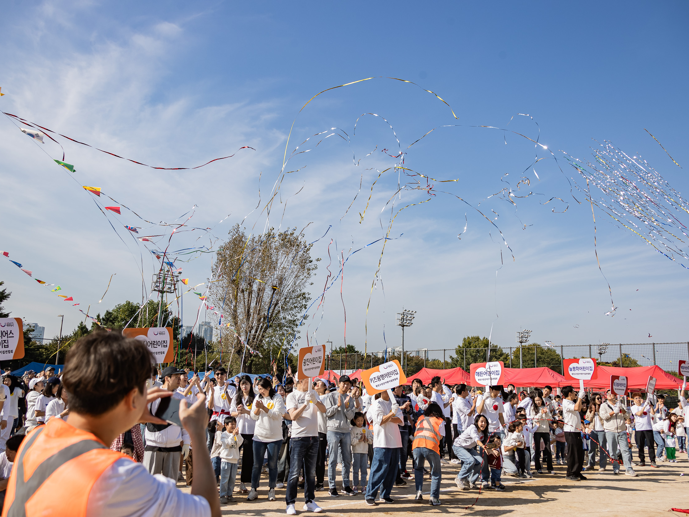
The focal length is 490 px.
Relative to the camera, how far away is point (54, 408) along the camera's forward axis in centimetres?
755

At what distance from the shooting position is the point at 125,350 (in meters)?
1.59

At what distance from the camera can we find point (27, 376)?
13.9m

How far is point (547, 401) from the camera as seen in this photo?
13773 millimetres

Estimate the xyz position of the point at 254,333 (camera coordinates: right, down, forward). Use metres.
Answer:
(-4.69, 3.89, 25.56)

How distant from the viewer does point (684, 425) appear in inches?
572

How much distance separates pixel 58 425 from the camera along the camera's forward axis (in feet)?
5.09

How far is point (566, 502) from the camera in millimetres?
8871

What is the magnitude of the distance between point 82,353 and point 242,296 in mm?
24470

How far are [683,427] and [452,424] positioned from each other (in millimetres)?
7851

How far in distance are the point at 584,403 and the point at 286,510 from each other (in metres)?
8.33

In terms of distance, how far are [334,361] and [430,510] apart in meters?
28.6

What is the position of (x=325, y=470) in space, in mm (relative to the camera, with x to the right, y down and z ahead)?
(-464, 5249, 12196)

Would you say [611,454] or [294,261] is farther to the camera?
[294,261]

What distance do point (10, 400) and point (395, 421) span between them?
25.6 ft

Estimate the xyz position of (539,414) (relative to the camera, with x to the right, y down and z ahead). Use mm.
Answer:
(4922, 3951, 12523)

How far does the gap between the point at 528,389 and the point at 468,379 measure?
3.50 m

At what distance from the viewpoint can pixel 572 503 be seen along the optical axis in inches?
345

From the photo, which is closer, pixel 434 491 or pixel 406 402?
pixel 434 491

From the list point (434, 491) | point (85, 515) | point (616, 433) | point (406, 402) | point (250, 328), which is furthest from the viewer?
point (250, 328)

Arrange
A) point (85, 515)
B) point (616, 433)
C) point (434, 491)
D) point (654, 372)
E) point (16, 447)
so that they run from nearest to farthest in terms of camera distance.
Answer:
1. point (85, 515)
2. point (16, 447)
3. point (434, 491)
4. point (616, 433)
5. point (654, 372)

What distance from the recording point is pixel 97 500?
138 cm

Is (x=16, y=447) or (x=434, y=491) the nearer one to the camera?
(x=16, y=447)
